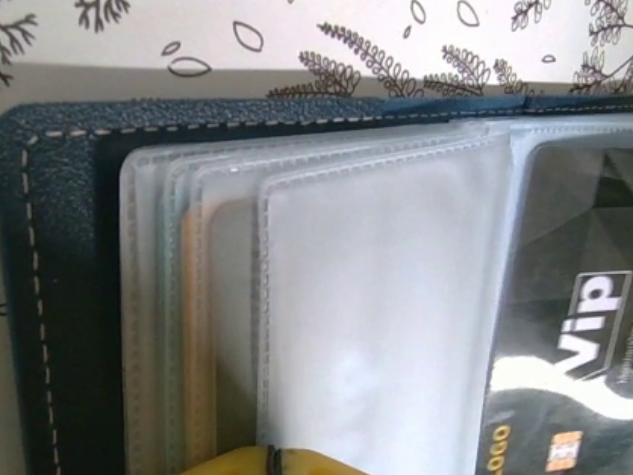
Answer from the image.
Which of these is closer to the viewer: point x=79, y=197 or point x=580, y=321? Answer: point x=79, y=197
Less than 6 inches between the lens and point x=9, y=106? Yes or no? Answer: yes
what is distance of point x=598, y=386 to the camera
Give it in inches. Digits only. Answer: 5.9
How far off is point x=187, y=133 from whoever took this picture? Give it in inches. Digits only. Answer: 3.1
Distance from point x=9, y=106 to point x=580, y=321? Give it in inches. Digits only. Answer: 5.0
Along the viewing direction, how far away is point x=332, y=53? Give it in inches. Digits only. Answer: 3.7
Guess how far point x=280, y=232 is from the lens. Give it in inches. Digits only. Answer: 3.2
